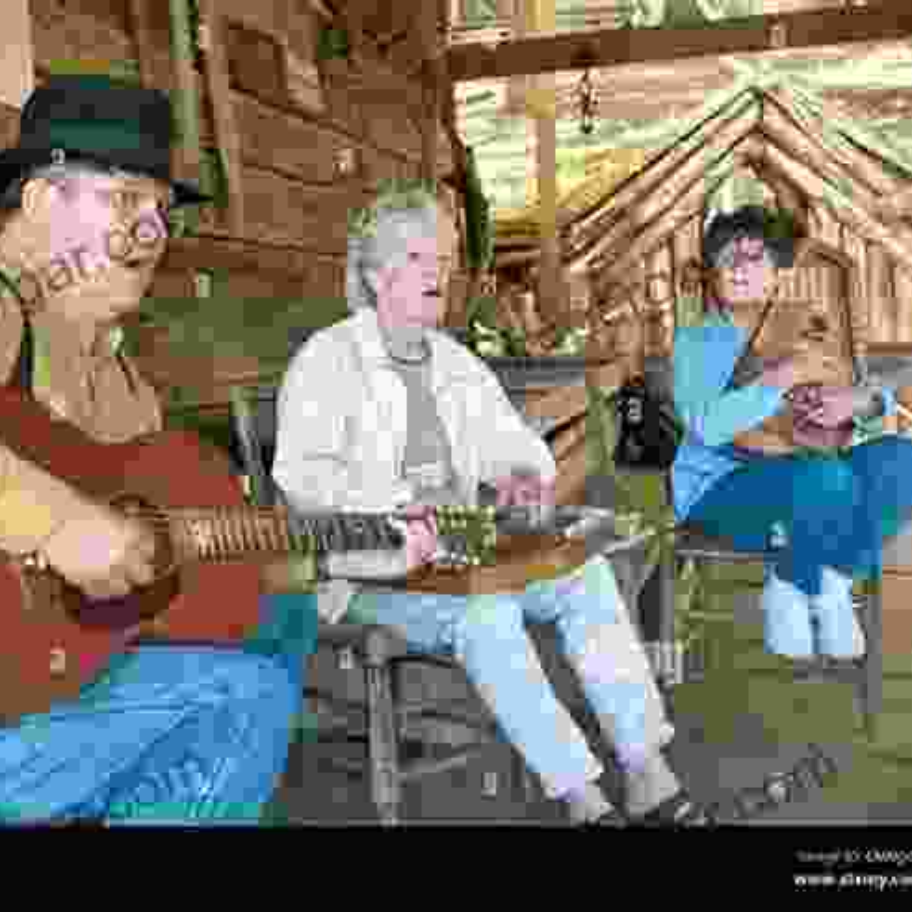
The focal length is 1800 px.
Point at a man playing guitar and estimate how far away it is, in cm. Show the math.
Pixel: (21, 506)
Endpoints: (26, 104), (43, 818)
Size in the image = √((43 - 26)² + (818 - 104)²) = 714 px
Actual size ≈ 87.8 cm
Distance = focal length × actual size / size in the image = 1800 × 87.8 / 714 = 221.3 cm
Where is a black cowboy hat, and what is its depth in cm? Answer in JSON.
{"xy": [86, 136], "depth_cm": 224.9}
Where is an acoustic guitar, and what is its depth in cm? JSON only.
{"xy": [43, 623], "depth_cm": 214.3}
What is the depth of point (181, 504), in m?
2.30
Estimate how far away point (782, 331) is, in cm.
258.5
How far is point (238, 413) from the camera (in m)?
2.84
